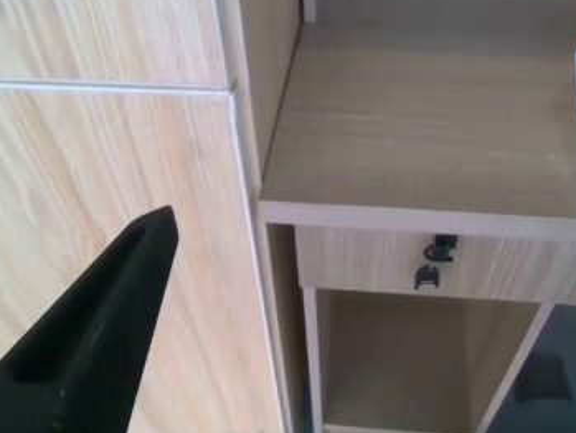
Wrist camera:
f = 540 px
At which pixel can you see an open cubby, and how far away, in millimetres?
(405, 369), 1009 millimeters

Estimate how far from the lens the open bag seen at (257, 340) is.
The camera can't see the open bag from here.

